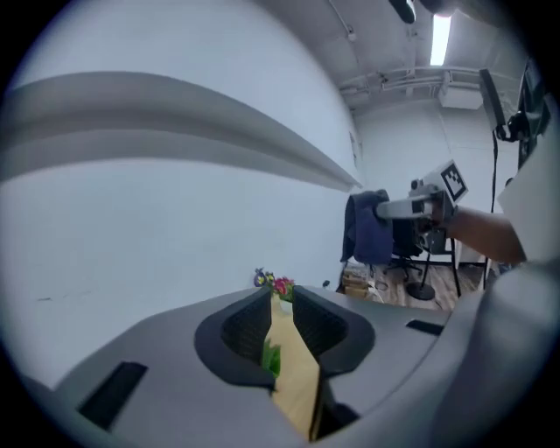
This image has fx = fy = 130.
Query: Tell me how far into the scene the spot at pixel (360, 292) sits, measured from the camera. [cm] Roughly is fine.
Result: around 137 cm
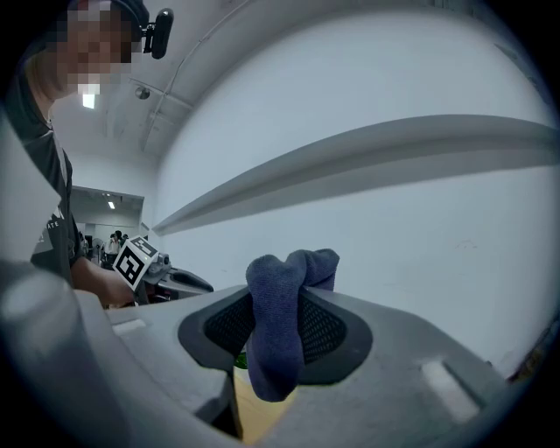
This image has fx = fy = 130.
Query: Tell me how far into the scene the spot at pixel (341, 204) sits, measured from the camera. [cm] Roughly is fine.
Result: around 48 cm
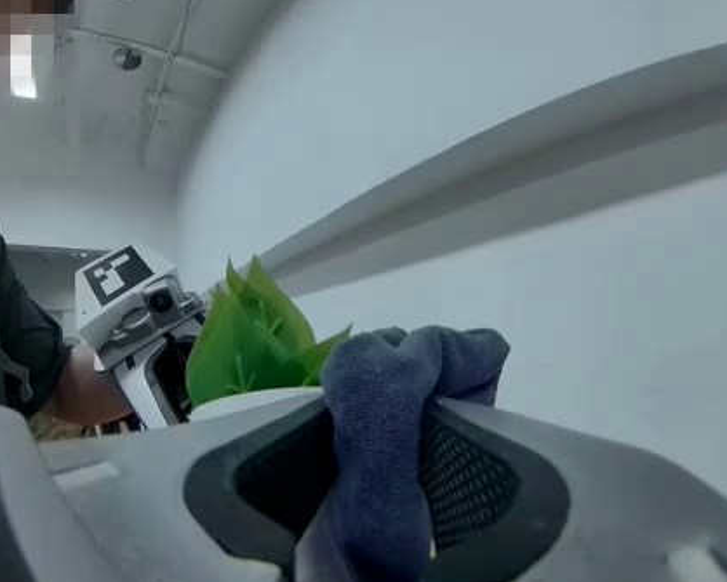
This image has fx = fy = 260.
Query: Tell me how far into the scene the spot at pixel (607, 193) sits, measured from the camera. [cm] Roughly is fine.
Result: around 35 cm
